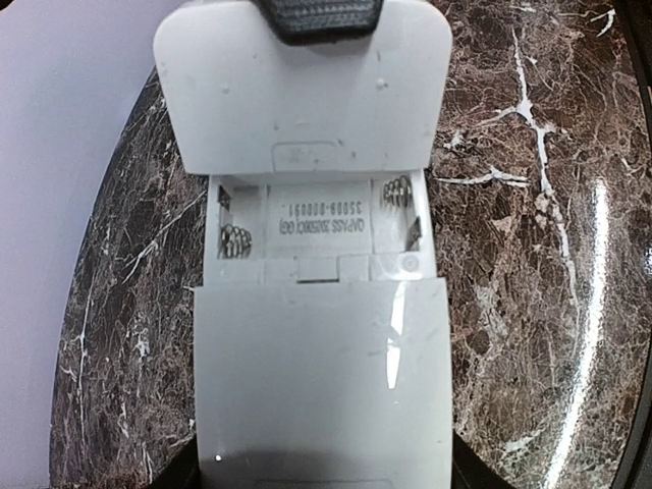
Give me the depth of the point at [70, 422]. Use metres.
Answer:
Its depth is about 0.403 m.
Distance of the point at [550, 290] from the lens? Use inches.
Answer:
The depth is 7.8 in.
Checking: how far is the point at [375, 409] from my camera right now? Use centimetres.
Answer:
The camera is 6.3 cm from the point at [375, 409].
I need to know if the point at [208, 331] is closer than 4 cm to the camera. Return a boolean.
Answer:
false
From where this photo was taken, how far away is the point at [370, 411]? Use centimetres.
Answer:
Roughly 6.3 cm.
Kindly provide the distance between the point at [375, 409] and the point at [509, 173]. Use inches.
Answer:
Around 9.1 in.
